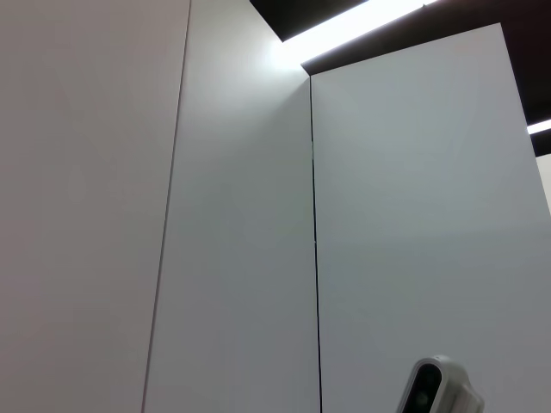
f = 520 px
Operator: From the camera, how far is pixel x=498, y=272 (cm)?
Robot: Pixel x=498, y=272 sits about 84.7 centimetres away.
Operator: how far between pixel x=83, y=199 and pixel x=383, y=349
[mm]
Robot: The distance is about 588 millimetres.
